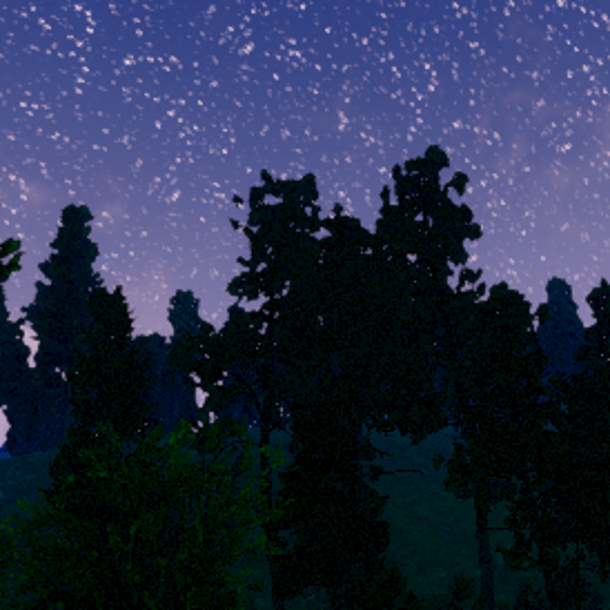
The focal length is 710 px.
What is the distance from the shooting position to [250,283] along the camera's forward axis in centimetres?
7976

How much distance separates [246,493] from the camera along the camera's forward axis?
1749 inches

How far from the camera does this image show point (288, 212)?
262 ft

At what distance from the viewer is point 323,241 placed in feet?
261
